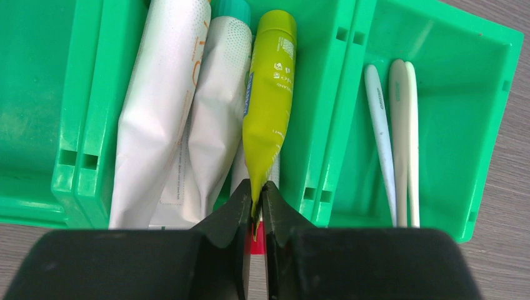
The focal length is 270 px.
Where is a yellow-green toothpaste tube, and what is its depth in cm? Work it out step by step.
Location: (267, 93)
Endpoints: (245, 109), (289, 116)
Apparent span = √((289 − 245)² + (116 − 109)²) = 45 px
Real span ≈ 2.5 cm
Distance from the camera = focal length × real span / apparent span = 270 × 2.5 / 45 = 15.0 cm
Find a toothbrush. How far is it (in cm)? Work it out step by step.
Location: (379, 105)
Endpoints: (369, 64), (396, 217)
Apparent span = √((396 − 369)² + (217 − 64)²) = 155 px
Real span ≈ 12.6 cm
Distance from the camera = focal length × real span / apparent span = 270 × 12.6 / 155 = 21.9 cm
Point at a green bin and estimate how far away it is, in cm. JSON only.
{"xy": [325, 93], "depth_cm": 14.7}
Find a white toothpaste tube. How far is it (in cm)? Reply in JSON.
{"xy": [159, 105], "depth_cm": 13.3}
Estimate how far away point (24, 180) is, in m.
0.171
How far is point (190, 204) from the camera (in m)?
0.165
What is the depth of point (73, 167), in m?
0.123
